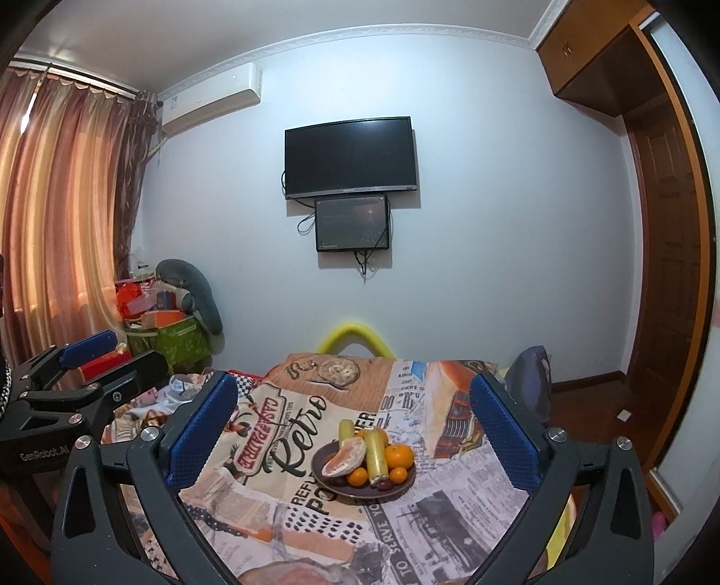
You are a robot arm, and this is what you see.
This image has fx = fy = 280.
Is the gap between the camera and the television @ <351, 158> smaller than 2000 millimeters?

Yes

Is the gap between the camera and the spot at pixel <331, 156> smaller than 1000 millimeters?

No

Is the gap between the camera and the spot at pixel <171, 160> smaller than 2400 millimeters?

Yes

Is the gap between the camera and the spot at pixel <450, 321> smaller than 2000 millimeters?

Yes

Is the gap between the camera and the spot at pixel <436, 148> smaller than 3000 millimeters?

Yes

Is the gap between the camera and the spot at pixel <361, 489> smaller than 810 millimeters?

Yes

